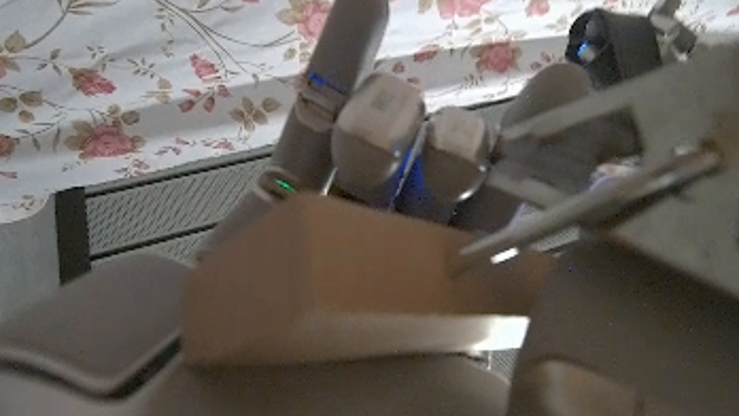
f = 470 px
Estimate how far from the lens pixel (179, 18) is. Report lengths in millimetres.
563mm
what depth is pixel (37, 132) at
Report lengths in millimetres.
637mm
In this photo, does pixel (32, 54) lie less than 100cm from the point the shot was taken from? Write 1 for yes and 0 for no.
1
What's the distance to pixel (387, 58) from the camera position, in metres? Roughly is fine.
0.73m
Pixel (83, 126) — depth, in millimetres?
649mm
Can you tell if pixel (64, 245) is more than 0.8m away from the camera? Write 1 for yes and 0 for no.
1
